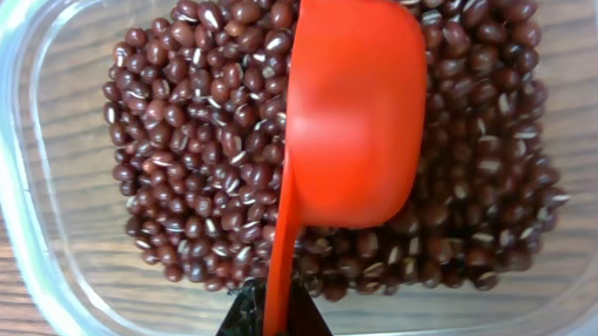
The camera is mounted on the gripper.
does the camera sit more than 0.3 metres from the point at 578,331 no
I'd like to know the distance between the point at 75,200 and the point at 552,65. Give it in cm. 21.2 centimetres
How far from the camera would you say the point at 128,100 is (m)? The depth is 0.122 metres.
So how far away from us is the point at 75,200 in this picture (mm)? I'd say 182 millimetres.
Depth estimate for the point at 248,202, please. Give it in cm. Looks like 12.0 centimetres.
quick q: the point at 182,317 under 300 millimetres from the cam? yes
